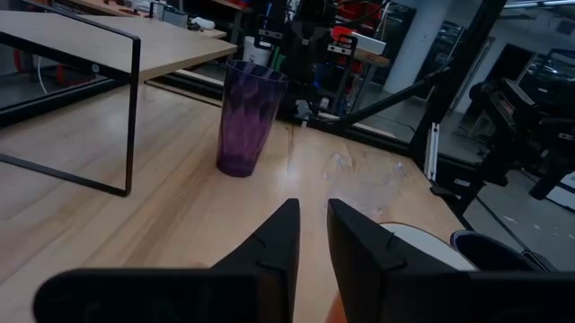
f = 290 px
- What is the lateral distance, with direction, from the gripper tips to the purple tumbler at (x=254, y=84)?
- left 56 millimetres
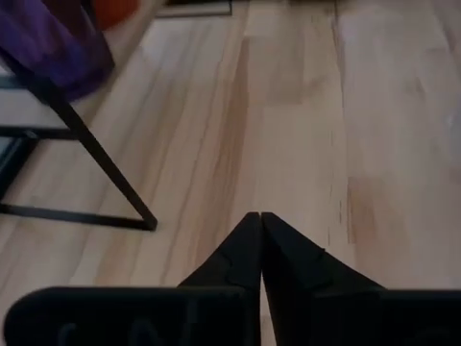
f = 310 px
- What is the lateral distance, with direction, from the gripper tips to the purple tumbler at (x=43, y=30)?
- left 119 millimetres
